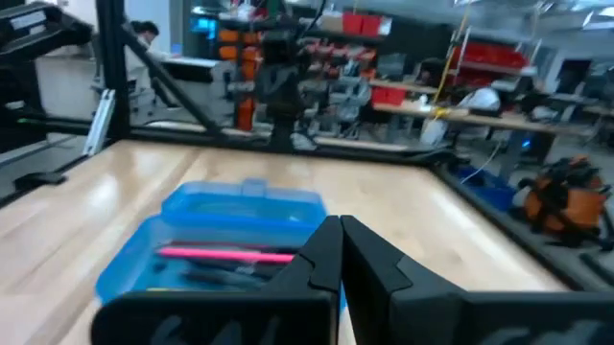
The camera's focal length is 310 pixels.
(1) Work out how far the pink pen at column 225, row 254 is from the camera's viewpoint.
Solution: Around 34.7 cm.
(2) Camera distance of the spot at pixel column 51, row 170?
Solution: Around 49.8 cm.
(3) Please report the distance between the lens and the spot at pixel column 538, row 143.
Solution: Around 342.6 cm.
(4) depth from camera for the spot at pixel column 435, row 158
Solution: Around 76.5 cm.
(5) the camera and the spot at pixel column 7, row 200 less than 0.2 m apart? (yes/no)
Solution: No.
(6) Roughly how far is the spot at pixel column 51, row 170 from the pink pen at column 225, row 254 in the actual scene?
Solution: Around 37.0 cm.
